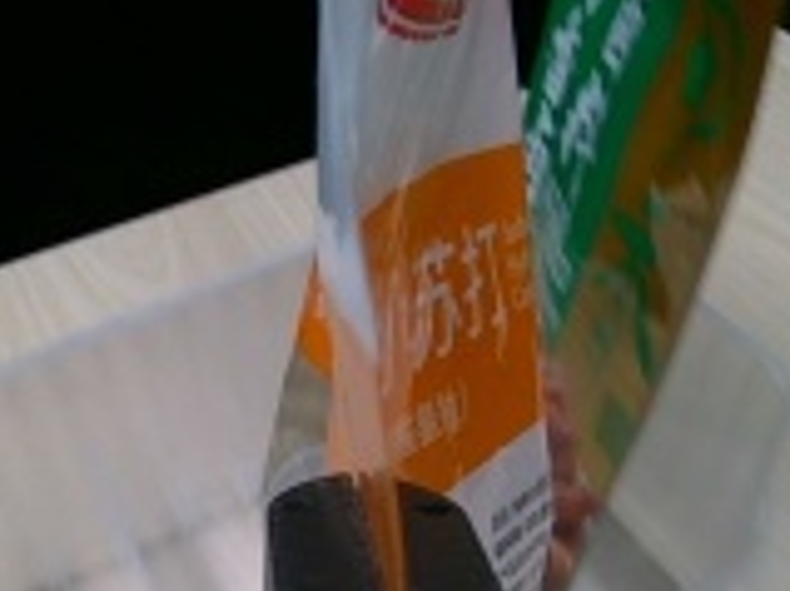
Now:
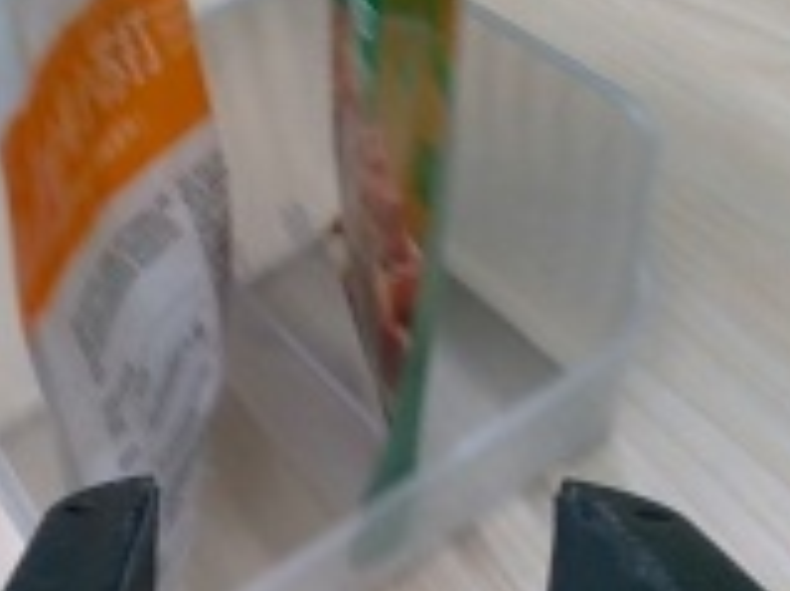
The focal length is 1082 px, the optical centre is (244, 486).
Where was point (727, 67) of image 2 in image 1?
out of view
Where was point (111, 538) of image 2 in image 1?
on the gripper
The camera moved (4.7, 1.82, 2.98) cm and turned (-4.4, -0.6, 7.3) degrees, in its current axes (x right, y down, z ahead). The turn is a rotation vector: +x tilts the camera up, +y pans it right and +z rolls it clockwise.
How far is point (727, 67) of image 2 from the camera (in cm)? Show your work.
Same point in image 1: out of view, so can't triangulate
Depth by eye ≈ 38.6 cm
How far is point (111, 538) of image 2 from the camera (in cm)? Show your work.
Same point in image 1: it moves with the camera, so can't triangulate
Depth by eye ≈ 9.0 cm
